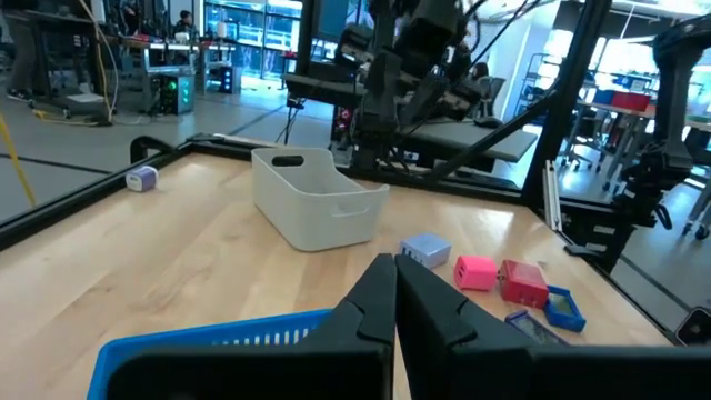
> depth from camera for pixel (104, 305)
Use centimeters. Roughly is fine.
32
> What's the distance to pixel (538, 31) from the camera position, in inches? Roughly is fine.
161
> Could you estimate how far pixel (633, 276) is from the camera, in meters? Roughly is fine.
2.43
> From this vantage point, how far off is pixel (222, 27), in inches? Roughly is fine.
171
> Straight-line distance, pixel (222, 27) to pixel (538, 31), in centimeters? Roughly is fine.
372
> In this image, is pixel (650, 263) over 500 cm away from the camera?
no
